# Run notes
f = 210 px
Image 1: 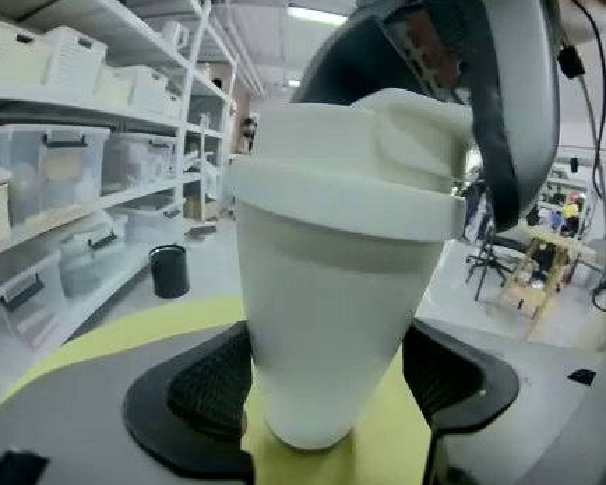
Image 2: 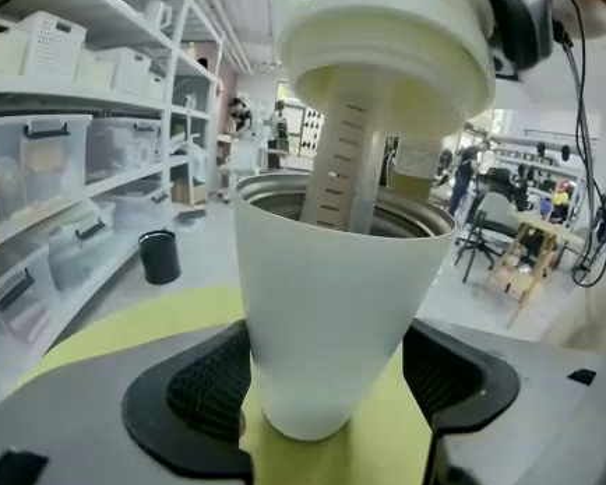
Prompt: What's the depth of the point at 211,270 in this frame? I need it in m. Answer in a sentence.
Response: The camera's distance to the point at 211,270 comes out to 1.42 m.

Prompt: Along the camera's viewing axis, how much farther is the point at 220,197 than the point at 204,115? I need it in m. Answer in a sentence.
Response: The range offset of the point at 220,197 beyond the point at 204,115 is 0.86 m.

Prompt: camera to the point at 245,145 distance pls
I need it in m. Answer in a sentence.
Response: In this image, the depth of the point at 245,145 is roughly 2.74 m.

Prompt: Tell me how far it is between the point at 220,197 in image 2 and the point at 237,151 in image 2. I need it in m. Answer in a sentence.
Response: Measured in 3D, the distance from the point at 220,197 in image 2 to the point at 237,151 in image 2 is 0.70 m.

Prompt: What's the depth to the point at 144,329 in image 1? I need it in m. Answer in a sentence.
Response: The distance between the lens and the point at 144,329 in image 1 is 0.20 m.

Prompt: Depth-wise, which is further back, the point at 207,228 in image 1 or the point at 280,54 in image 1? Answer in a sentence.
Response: Given the point at 207,228 in image 1 and the point at 280,54 in image 1, the farther one from the lens is the point at 280,54 in image 1.

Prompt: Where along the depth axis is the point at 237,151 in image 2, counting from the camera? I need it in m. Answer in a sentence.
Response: The point at 237,151 in image 2 appears at a camera distance of 2.78 m.

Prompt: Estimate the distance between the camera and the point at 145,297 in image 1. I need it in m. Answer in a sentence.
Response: From the lens, the point at 145,297 in image 1 is about 1.14 m away.

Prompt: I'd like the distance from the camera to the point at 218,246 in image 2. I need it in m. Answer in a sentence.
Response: Seen from the camera, the point at 218,246 in image 2 lies at a depth of 1.70 m.

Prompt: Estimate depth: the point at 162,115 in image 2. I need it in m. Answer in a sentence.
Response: Measured from the camera, the point at 162,115 in image 2 is 1.19 m away.

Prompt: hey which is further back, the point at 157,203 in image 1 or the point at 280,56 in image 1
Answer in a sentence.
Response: Measured from the camera, the farther of the point at 157,203 in image 1 and the point at 280,56 in image 1 is the point at 280,56 in image 1.

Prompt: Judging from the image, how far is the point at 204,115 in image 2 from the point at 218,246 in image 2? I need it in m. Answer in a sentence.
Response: As the crow flies, the point at 204,115 in image 2 to the point at 218,246 in image 2 is 1.39 m.

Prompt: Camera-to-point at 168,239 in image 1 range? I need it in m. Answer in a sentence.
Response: From the lens, the point at 168,239 in image 1 is about 1.48 m away.

